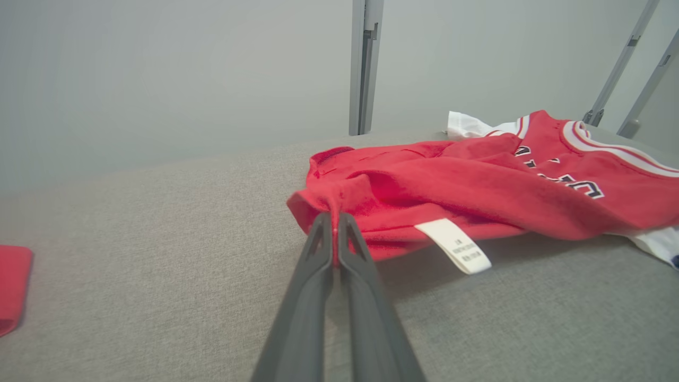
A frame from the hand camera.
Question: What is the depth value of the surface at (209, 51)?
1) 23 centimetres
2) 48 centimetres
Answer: 2) 48 centimetres

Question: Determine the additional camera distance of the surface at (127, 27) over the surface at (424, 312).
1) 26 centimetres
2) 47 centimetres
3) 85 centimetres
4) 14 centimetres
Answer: 1) 26 centimetres

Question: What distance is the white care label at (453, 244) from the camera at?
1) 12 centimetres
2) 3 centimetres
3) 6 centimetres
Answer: 1) 12 centimetres

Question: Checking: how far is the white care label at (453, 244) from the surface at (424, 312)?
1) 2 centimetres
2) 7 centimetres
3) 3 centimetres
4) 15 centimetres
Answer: 2) 7 centimetres

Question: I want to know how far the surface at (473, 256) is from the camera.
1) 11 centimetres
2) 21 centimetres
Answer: 1) 11 centimetres

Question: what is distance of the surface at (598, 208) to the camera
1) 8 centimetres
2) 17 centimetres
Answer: 2) 17 centimetres

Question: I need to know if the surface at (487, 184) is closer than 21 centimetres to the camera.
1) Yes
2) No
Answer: 1) Yes

